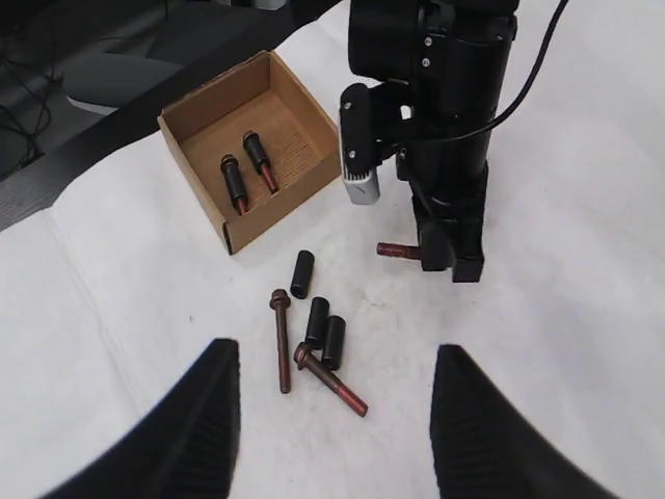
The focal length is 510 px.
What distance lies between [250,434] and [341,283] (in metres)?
0.135

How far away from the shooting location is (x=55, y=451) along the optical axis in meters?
0.361

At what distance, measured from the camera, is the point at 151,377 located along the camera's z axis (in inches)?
15.33

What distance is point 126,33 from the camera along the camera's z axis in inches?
66.64

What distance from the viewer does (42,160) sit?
20.65 inches

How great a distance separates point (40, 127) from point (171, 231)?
4.049 feet

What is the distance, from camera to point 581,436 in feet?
1.154

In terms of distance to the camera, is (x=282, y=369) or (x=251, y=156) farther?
(x=251, y=156)

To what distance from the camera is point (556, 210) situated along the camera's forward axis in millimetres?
465

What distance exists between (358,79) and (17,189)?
36.8 cm

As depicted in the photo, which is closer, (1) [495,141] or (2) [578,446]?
(2) [578,446]

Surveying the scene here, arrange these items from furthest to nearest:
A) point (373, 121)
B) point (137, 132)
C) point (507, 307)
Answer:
point (137, 132), point (507, 307), point (373, 121)

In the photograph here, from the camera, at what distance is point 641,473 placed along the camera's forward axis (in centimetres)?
33.6

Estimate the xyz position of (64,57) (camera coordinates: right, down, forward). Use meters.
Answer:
(-0.842, -0.536, 1.629)

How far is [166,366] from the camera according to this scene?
39.4 centimetres

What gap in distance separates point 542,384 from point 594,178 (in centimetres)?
21.7

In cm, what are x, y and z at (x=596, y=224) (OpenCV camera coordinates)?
(23.2, -0.4, 45.5)

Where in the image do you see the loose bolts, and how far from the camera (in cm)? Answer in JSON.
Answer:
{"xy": [282, 341], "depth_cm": 39.3}
